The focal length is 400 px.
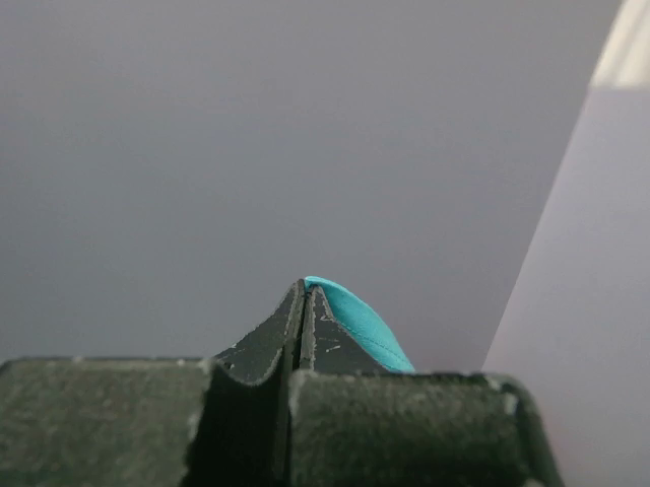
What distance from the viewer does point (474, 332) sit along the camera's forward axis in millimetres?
1033

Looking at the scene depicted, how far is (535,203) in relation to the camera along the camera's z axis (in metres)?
0.956

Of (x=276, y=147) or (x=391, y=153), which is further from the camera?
(x=391, y=153)

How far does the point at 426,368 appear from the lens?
1.008m

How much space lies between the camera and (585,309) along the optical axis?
86.1 cm

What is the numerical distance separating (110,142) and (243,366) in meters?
0.601

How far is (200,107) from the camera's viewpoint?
0.601 m

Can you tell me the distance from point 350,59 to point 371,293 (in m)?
0.462

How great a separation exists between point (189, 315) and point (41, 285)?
9.00 inches

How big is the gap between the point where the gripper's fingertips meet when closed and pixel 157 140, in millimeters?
536

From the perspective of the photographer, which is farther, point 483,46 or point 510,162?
point 510,162

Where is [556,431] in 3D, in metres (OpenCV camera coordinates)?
(0.531, 0.425, 0.898)

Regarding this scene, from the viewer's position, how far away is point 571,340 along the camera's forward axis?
88.3 cm

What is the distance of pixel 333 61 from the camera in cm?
65.6

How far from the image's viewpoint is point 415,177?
798 mm

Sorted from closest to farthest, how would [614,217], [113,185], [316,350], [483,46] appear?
1. [316,350]
2. [113,185]
3. [483,46]
4. [614,217]

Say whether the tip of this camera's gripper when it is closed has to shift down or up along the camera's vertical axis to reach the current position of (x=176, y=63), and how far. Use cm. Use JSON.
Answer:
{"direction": "up", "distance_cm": 28.1}

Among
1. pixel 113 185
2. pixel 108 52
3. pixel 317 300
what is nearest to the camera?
pixel 317 300

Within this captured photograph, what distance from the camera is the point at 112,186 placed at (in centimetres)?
59.0

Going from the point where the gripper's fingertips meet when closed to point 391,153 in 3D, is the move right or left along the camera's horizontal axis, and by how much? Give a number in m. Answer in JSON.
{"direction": "right", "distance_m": 0.135}

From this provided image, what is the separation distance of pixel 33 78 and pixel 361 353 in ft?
2.048

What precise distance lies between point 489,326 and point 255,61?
0.858 m

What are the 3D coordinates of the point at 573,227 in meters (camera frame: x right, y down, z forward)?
(0.570, -0.042, 0.899)

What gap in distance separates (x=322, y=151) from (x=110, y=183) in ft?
1.128

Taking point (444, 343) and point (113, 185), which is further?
point (444, 343)

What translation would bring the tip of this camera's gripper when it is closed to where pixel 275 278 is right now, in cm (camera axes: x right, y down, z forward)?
(-8.4, 4.4, 60.3)

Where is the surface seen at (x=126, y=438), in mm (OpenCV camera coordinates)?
(-15, 15, 30)
